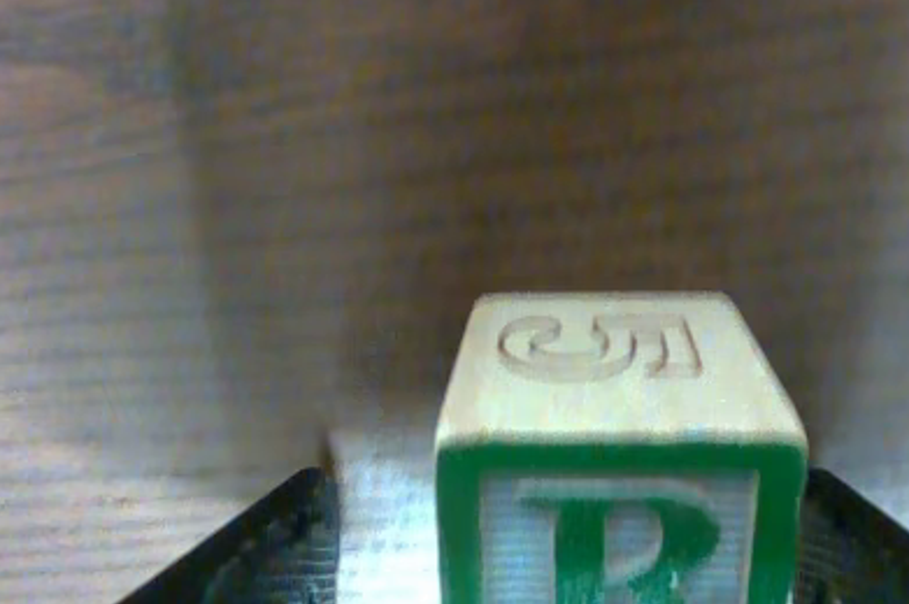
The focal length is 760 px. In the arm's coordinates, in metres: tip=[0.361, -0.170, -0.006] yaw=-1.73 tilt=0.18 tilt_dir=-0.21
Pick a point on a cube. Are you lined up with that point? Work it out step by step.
Cube: at (624, 440)
Going straight down, the gripper lands at: (546, 507)
Offset right in the image ≈ 0.007 m
Offset up in the image ≈ 0.027 m
Image right, in the arm's axes = (cos(yaw), sin(yaw)) = (cos(-1.73), sin(-1.73)) = (-0.159, -0.987)
Image up, in the arm's axes = (-sin(yaw), cos(yaw)) = (0.987, -0.159)
Move = offset right × image right + offset up × image up = 0.007 × (-0.159, -0.987) + 0.027 × (0.987, -0.159) = (0.026, -0.011) m
New position = tip + move = (0.361, -0.170) + (0.026, -0.011) = (0.387, -0.181) m
Distance to move = √(0.026² + (-0.011)²) = 0.028 m
Lined up (within 0.02 m)? 0.028 ≥ 0.02, so no
